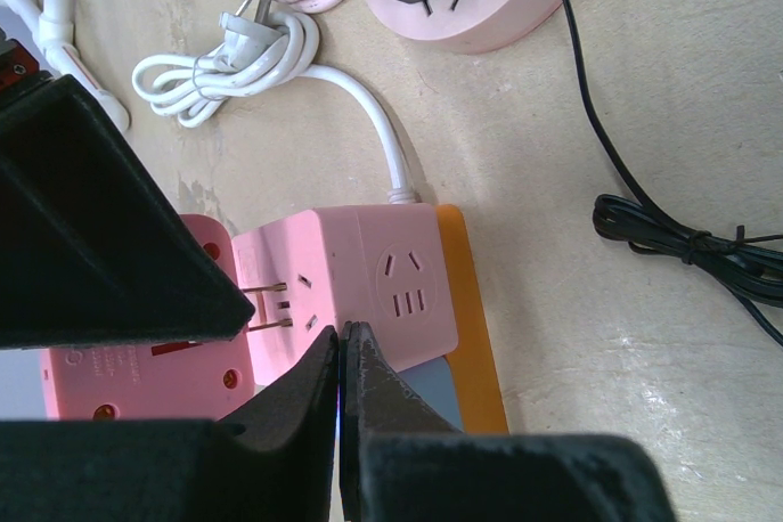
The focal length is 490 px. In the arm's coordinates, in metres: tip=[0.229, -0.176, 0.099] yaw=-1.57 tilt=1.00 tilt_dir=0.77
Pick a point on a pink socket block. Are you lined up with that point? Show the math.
Pink socket block: at (352, 259)
Going straight down, the gripper lands at: (425, 309)
Error right in the picture ≈ -0.011 m
Error up in the picture ≈ 0.019 m
Picture right, in the arm's axes = (cos(yaw), sin(yaw)) = (cos(-1.57), sin(-1.57)) = (0.001, -1.000)
Picture up, in the arm's axes = (-sin(yaw), cos(yaw)) = (1.000, 0.001)
Move = error right * picture right + error up * picture up = -0.011 * (0.001, -1.000) + 0.019 * (1.000, 0.001) = (0.019, 0.011) m
Goal = tip + move = (0.229, -0.176) + (0.019, 0.011) = (0.248, -0.165) m
Distance to move = sqrt(0.019^2 + 0.011^2) = 0.022 m
Lined up (within 0.02 m)? 0.022 >= 0.02, so no
